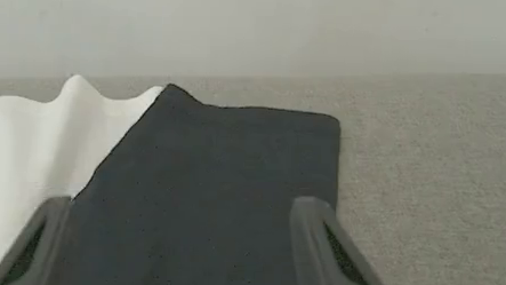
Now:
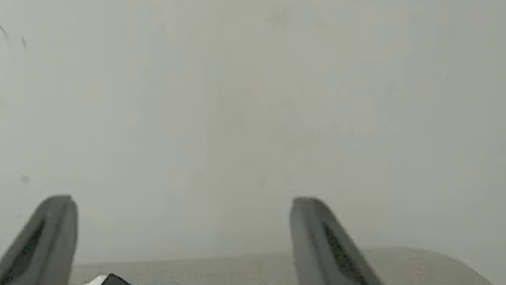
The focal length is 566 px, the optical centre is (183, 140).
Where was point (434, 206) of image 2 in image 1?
out of view
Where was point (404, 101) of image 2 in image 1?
out of view
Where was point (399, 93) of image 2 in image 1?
out of view
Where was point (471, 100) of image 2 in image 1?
out of view
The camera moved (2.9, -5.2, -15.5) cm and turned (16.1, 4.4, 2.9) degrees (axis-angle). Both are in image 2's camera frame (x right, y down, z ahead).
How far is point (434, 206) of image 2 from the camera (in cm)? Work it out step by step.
Same point in image 1: out of view, so can't triangulate
Depth: about 64.3 cm
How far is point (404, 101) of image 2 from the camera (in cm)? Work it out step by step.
Same point in image 1: out of view, so can't triangulate
Depth: about 59.6 cm
